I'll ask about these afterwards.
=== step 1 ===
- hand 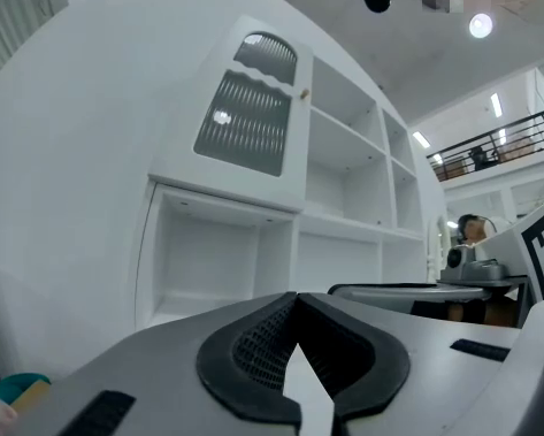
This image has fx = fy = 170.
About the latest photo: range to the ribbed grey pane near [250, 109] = 35.0 cm
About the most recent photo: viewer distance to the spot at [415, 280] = 64.9 cm
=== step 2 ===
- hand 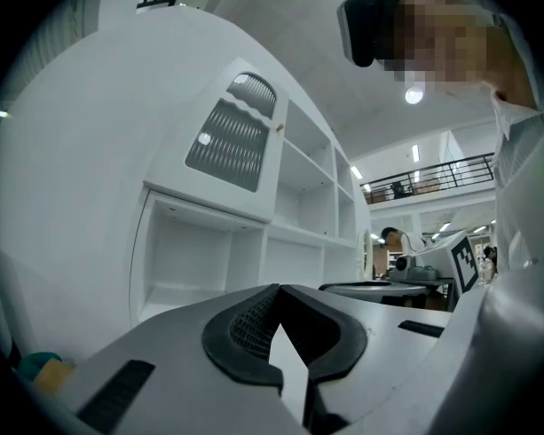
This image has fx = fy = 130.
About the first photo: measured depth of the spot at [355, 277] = 74.0 cm
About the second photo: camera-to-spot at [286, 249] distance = 71.1 cm
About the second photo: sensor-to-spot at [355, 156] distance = 394.4 cm
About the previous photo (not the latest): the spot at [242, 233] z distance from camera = 54.0 cm
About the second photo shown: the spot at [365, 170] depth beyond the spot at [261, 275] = 435.6 cm
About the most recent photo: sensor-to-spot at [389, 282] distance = 12.4 cm
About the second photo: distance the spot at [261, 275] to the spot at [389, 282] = 27.8 cm
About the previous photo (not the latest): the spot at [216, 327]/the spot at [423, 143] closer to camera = The spot at [216, 327]
